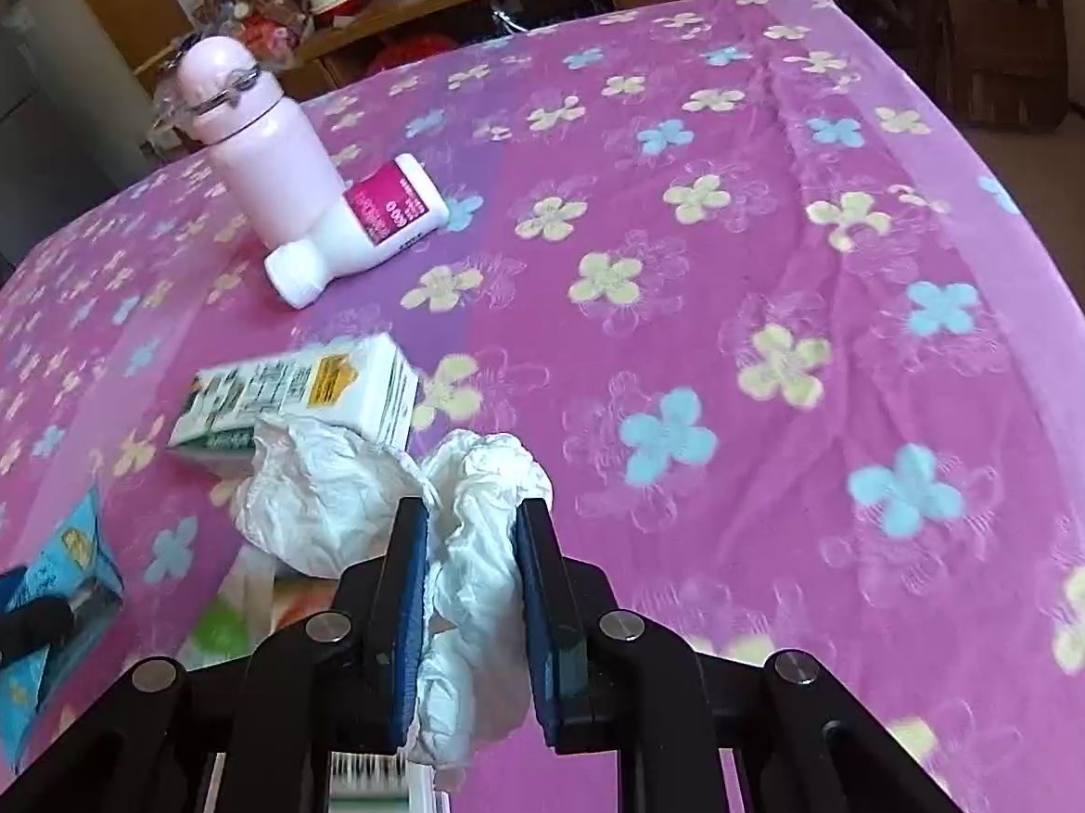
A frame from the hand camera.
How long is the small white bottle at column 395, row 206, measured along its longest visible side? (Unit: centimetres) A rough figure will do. 11 centimetres
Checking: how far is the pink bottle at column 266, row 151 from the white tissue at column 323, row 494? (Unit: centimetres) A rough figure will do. 26 centimetres
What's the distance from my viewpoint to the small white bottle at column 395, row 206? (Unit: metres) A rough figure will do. 0.31 metres
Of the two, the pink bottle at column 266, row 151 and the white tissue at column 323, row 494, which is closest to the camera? the white tissue
